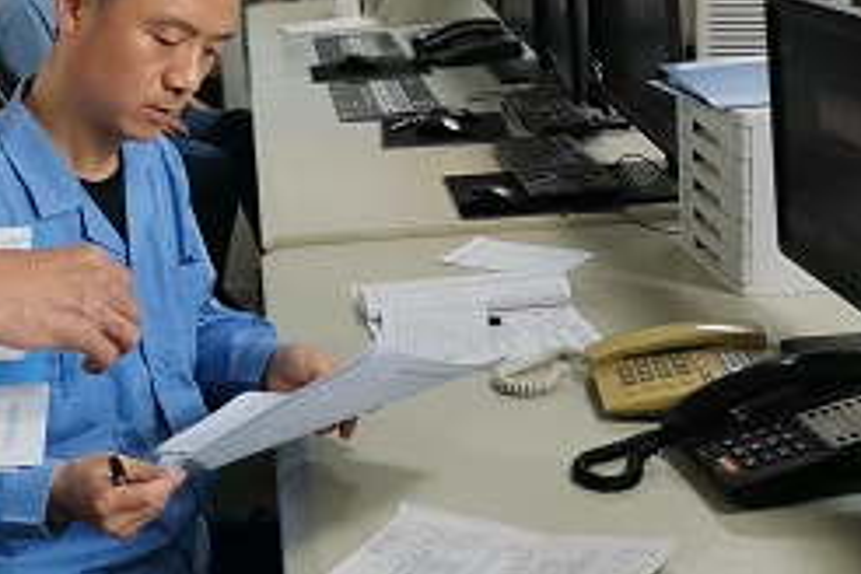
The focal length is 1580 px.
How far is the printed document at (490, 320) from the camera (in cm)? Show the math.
Edge pixels: (359, 323), (581, 315)
Physical size across the line of sight ≈ 29.2 cm
Apparent size = sqrt((581 - 359)^2 + (323 - 315)^2) = 222 px
Distance from the camera = focal length * physical size / apparent size = 1580 * 29.2 / 222 = 207.8 cm
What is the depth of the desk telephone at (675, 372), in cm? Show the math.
Edge pixels: (591, 388), (768, 343)
Physical size across the line of sight ≈ 20.7 cm
Apparent size = sqrt((768 - 591)^2 + (388 - 343)^2) = 183 px
Distance from the camera = focal length * physical size / apparent size = 1580 * 20.7 / 183 = 178.7 cm
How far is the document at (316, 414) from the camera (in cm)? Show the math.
Edge pixels: (158, 461), (442, 358)
Physical size across the line of sight ≈ 29.6 cm
Apparent size = sqrt((442 - 158)^2 + (461 - 358)^2) = 302 px
Distance from the camera = focal length * physical size / apparent size = 1580 * 29.6 / 302 = 154.9 cm
